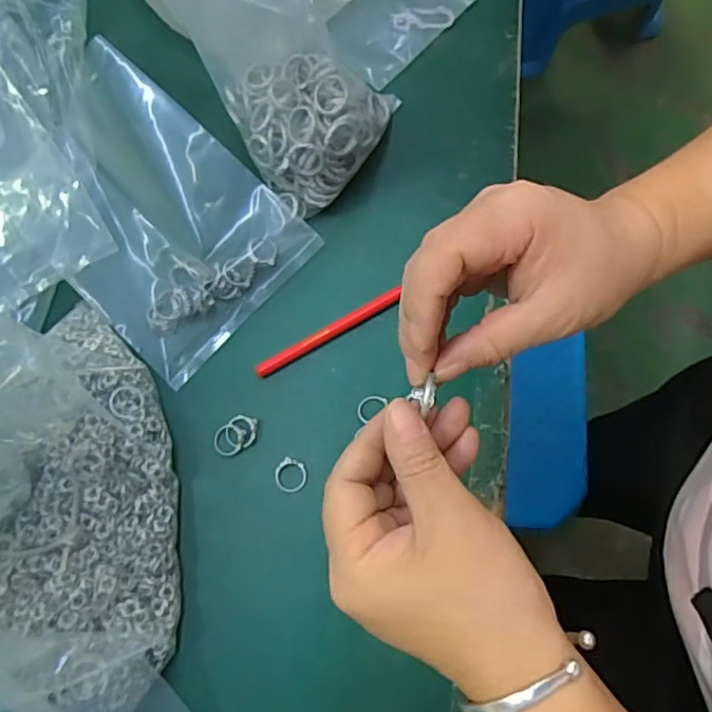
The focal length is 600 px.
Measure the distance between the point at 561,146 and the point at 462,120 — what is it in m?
0.90

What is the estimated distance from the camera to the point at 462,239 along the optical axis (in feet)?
0.72

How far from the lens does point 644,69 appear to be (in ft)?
4.47

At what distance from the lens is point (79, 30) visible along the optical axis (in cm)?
43.8

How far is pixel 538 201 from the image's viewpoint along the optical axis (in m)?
0.23

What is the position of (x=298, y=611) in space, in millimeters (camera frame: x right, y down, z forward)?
(-37, 163, 380)

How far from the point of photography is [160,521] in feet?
1.21

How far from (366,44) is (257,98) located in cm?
12.6

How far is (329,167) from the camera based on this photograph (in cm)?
41.2

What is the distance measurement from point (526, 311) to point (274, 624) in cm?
26.2

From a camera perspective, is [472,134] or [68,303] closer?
[68,303]

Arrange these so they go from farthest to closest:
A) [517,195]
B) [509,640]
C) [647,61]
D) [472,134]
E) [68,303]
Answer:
[647,61] > [472,134] > [68,303] > [517,195] > [509,640]

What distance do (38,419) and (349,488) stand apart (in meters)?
0.24

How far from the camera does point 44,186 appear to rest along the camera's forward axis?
1.375 ft

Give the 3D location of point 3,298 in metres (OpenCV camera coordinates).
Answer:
(-0.241, -0.039, 0.407)

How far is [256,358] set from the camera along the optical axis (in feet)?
1.38

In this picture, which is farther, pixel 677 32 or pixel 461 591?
pixel 677 32

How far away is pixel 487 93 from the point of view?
1.577 feet

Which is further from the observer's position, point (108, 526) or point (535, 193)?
point (108, 526)

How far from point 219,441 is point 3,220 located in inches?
8.56

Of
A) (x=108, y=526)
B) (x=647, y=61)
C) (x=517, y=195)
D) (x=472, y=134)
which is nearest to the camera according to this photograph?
(x=517, y=195)

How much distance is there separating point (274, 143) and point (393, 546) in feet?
0.98

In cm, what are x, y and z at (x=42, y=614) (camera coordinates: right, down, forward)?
(-18.3, 15.1, 34.9)
